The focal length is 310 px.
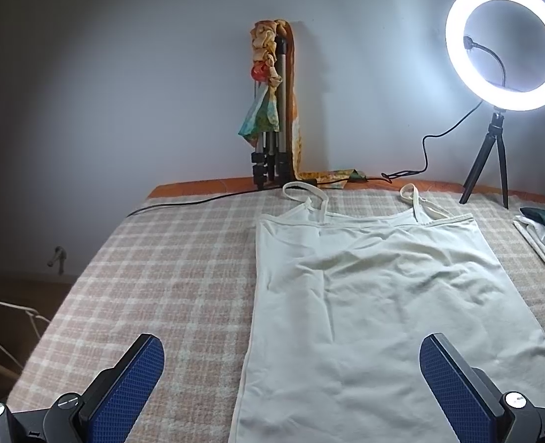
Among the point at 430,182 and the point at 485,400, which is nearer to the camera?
the point at 485,400

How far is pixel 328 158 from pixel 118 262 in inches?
16.84

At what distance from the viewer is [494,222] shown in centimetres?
44.1

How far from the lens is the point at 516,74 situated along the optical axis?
1.224 ft

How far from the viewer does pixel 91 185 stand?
2.070 feet

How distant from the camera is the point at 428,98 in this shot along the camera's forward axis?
0.504 m

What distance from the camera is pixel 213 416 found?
0.213m

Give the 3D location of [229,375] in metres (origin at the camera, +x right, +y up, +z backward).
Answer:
(-0.041, -0.138, -0.250)

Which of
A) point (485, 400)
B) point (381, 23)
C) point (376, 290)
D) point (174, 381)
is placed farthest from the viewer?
point (381, 23)

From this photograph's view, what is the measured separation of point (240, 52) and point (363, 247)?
395 millimetres

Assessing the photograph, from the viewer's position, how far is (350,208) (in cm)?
49.9

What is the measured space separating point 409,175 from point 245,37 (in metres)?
0.427

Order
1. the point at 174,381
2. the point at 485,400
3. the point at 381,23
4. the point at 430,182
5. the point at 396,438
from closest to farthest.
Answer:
the point at 485,400
the point at 396,438
the point at 174,381
the point at 381,23
the point at 430,182

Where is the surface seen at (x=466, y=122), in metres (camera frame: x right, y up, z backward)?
(0.395, 0.216, -0.514)

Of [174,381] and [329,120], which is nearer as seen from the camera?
[174,381]

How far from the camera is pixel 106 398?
0.207 ft

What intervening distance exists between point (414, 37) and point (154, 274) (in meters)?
0.588

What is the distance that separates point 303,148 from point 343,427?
49.6 centimetres

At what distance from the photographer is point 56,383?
22.8 centimetres

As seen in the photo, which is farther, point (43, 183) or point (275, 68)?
point (43, 183)

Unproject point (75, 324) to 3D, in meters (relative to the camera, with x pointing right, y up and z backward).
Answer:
(-0.247, -0.119, -0.304)

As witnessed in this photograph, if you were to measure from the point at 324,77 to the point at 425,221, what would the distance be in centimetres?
30.9

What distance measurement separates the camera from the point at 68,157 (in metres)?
0.595
